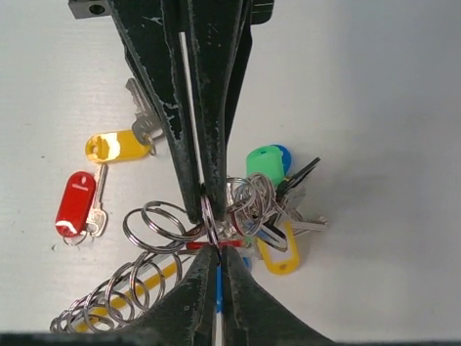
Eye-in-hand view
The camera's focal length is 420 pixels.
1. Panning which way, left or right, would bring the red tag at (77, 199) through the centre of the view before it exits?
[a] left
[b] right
a
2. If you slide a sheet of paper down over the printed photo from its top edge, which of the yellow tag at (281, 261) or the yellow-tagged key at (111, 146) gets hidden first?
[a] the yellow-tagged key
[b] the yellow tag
a
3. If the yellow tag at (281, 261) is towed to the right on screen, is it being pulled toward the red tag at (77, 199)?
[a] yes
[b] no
b
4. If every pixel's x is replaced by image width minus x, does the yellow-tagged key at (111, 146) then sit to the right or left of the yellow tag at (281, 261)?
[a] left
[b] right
b
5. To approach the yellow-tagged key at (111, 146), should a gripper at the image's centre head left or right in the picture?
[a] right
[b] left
b
